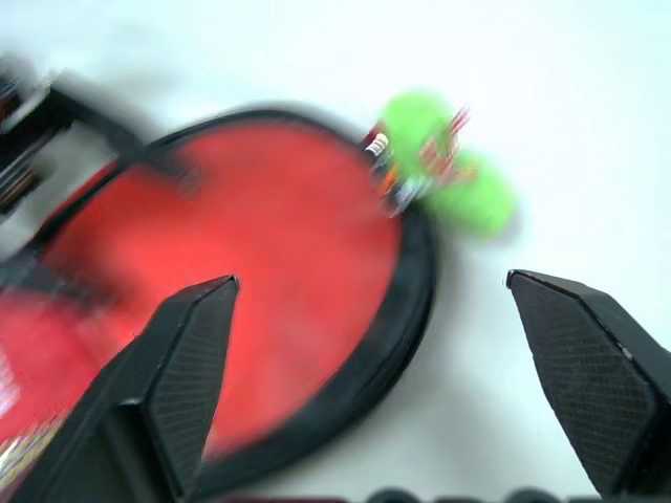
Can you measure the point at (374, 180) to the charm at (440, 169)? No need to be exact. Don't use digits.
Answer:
thirty-one millimetres
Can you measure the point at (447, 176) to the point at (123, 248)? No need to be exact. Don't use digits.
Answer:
one hundred fifty-seven millimetres
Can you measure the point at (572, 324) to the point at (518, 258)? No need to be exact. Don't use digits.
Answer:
one hundred twenty-eight millimetres
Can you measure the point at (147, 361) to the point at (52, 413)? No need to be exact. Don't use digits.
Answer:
one hundred twenty-seven millimetres
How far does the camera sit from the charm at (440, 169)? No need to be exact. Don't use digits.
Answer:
one hundred eighty-nine millimetres
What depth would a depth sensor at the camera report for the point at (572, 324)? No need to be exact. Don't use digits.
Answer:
seventy-eight millimetres
